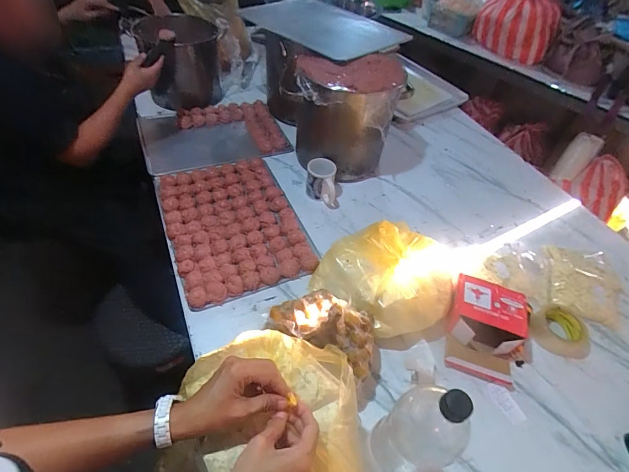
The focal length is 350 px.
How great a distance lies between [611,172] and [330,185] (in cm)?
158.0

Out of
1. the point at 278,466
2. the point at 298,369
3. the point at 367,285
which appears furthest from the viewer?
the point at 367,285

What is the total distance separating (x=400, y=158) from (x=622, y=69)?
53.47 inches

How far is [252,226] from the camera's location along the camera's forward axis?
889 mm

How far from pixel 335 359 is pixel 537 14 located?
207.8 cm

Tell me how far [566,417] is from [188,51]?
134.3cm

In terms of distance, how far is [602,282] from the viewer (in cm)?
87.6

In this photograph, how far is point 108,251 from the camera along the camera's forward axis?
104.8 cm

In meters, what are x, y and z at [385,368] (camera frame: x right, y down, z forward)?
(0.144, 0.269, 0.710)

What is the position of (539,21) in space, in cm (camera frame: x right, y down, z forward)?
(112.3, -107.3, 174.3)

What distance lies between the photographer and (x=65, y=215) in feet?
3.287

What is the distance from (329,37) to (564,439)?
1.023 metres

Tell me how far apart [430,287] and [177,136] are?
2.881 ft

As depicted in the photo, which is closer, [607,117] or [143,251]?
[143,251]

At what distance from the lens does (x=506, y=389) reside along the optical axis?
69.8 centimetres

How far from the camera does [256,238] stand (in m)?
0.870

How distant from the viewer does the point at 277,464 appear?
0.348 m

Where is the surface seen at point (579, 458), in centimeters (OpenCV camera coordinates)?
(47.9, 40.3, 63.2)

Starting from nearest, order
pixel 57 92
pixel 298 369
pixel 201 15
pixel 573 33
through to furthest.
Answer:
1. pixel 298 369
2. pixel 57 92
3. pixel 201 15
4. pixel 573 33

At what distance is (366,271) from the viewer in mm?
720

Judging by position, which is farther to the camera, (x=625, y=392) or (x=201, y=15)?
(x=201, y=15)

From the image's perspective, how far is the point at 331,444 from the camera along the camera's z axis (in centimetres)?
42.5

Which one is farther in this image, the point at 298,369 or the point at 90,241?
the point at 90,241
